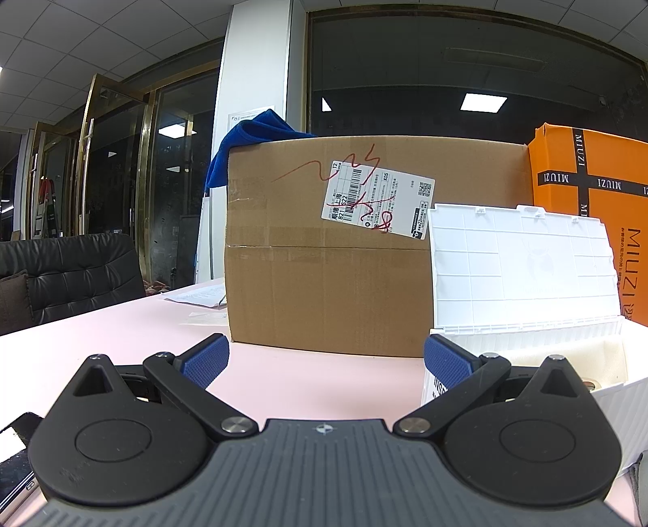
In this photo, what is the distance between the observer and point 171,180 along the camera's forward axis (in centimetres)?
269.7

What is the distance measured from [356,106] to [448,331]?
377.9 centimetres

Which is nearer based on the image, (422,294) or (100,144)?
(422,294)

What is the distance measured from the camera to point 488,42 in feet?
6.361

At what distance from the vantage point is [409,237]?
35.1 centimetres

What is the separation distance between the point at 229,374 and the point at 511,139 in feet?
13.658

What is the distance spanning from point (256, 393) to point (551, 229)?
33.0 centimetres

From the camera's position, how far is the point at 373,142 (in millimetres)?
353

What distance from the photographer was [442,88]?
305.5 cm

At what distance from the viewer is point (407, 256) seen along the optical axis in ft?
1.162

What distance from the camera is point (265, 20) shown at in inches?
61.13

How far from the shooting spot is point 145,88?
7.423 ft

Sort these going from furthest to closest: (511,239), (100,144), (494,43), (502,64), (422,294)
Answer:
(100,144)
(502,64)
(494,43)
(422,294)
(511,239)

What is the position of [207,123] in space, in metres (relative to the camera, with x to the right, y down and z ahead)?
(-1.266, -1.519, 2.840)

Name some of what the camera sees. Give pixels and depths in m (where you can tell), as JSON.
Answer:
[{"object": "blue cloth", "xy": [250, 137], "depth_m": 0.374}, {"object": "shipping label", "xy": [377, 202], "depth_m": 0.357}, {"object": "closed brown cardboard carton", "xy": [324, 291], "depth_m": 0.384}, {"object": "white plastic storage box", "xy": [606, 389]}]

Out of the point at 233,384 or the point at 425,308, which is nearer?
the point at 233,384

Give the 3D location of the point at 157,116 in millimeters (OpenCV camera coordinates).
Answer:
(-1626, -1434, 2366)

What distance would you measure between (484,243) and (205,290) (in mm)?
738
